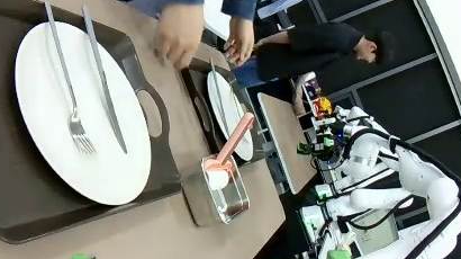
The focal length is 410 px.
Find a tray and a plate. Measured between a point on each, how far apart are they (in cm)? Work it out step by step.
Tray: at (28, 204), depth ≈ 38.9 cm
Plate: at (110, 177), depth ≈ 51.3 cm
Difference across the image ≈ 6.3 cm
Depth difference = 51.3 - 38.9 = 12.4 cm
Total distance = √(difference across the image² + depth difference²) = √(6.3² + 12.4²) = 13.9 cm
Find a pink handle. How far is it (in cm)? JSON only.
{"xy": [223, 159], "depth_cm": 76.3}
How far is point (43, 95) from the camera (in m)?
0.450
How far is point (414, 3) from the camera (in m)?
4.442
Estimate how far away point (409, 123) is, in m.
4.663
